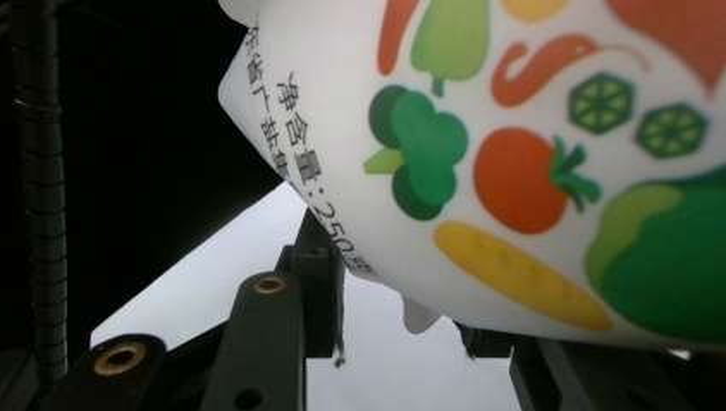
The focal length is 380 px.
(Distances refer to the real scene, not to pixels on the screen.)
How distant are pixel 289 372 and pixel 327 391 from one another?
143 mm

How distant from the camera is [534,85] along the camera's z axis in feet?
0.133

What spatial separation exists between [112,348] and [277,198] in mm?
328

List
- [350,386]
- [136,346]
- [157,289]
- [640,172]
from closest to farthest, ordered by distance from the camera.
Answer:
[640,172], [136,346], [350,386], [157,289]

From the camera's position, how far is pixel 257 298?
7.0 cm

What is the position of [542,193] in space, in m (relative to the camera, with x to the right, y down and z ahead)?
(0.021, -0.001, 0.044)

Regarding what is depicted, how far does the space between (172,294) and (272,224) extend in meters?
0.107

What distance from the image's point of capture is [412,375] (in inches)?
6.55

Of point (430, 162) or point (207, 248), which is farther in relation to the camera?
point (207, 248)

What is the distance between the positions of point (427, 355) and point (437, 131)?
0.147 metres

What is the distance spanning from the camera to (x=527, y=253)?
1.90 inches

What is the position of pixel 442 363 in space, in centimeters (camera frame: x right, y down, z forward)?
(3.5, 7.0, 16.4)

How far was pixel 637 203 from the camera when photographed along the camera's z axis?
0.039 metres

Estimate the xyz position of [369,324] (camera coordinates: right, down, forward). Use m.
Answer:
(0.003, 0.064, 0.201)

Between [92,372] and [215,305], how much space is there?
9.76 inches

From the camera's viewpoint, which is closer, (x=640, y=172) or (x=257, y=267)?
(x=640, y=172)

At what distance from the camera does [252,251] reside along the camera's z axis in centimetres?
32.2

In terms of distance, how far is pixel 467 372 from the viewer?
15.6 centimetres

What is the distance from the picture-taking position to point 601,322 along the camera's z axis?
0.048m

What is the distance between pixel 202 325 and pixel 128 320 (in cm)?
11.2

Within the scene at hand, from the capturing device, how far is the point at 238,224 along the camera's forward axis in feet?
1.237

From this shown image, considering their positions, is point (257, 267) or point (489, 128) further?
point (257, 267)

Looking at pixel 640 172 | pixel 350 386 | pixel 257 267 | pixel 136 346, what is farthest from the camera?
pixel 257 267
